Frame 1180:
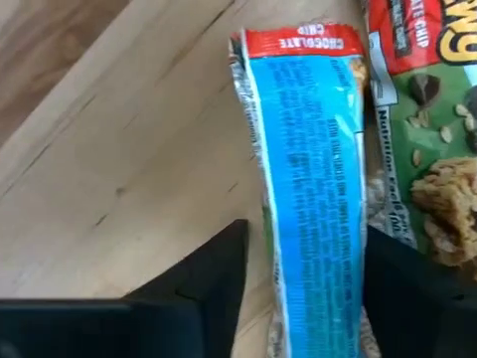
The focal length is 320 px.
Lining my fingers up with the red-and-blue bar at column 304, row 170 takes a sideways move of 0.004 metres left.
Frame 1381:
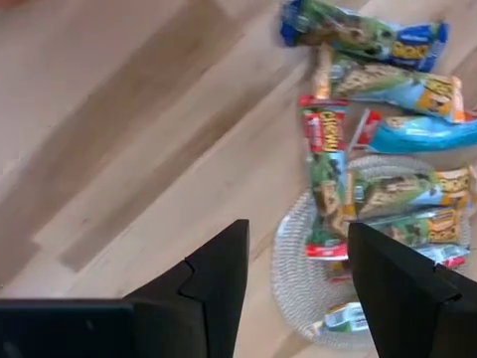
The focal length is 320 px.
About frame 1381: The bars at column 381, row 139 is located 0.174 metres from the end effector's fingertips.
